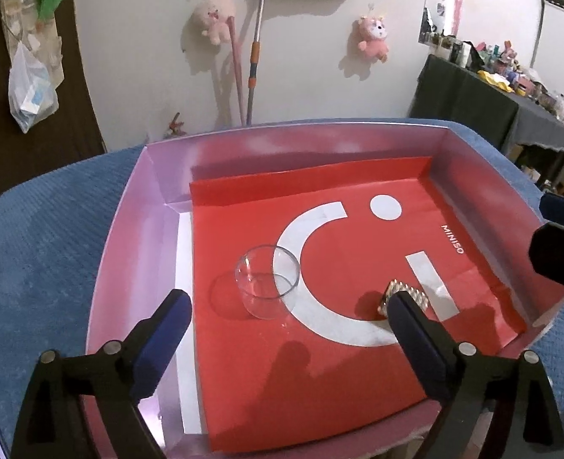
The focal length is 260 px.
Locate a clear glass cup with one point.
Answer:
[267,281]

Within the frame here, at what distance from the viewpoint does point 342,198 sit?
0.245 metres

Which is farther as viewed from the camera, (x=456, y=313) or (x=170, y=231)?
(x=170, y=231)

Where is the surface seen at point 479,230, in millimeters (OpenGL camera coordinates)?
(206, -2, -215)

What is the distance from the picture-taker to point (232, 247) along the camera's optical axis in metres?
0.207

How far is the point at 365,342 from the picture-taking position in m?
0.155

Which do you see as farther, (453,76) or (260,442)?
(453,76)

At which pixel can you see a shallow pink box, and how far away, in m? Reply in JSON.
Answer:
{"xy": [134, 247], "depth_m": 0.162}

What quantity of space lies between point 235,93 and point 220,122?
0.179 metres

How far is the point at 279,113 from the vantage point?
125.9cm

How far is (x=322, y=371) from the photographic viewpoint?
0.143m

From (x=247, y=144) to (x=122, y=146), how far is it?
1.355m

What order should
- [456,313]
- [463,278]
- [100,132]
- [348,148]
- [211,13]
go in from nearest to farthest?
[456,313], [463,278], [348,148], [211,13], [100,132]

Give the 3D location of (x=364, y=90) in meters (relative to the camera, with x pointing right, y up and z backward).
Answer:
(0.448, 0.760, -1.230)

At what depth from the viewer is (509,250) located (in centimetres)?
17.7

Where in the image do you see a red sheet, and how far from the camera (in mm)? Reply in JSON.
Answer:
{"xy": [332, 365], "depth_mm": 145}

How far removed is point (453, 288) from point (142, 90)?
1378mm

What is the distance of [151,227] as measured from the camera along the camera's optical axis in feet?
0.668

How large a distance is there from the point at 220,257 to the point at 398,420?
172 mm

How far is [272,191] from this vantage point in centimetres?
23.8
